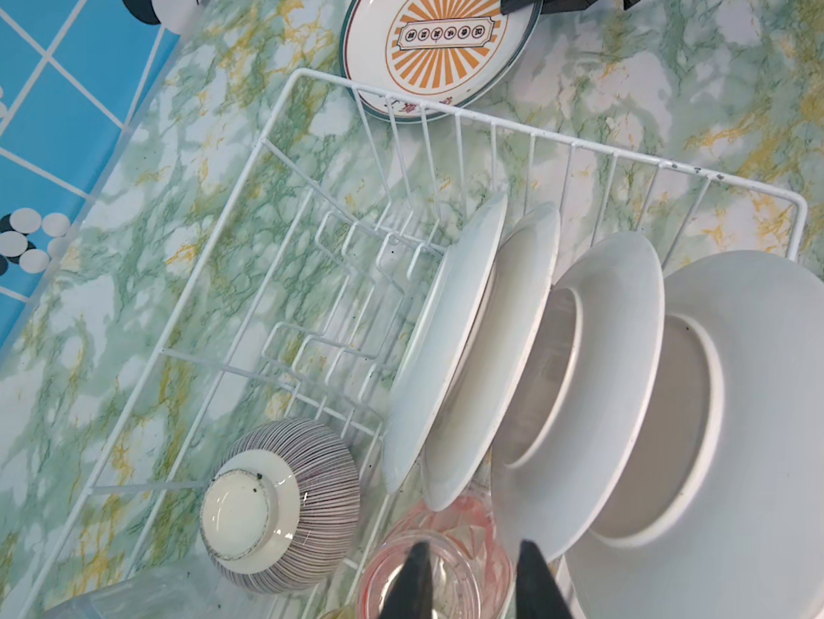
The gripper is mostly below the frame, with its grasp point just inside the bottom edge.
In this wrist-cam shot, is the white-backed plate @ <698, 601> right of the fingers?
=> yes
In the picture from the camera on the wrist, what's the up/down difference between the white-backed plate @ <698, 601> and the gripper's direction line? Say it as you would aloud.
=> eight centimetres down
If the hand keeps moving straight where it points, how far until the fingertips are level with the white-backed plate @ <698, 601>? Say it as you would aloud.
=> four centimetres
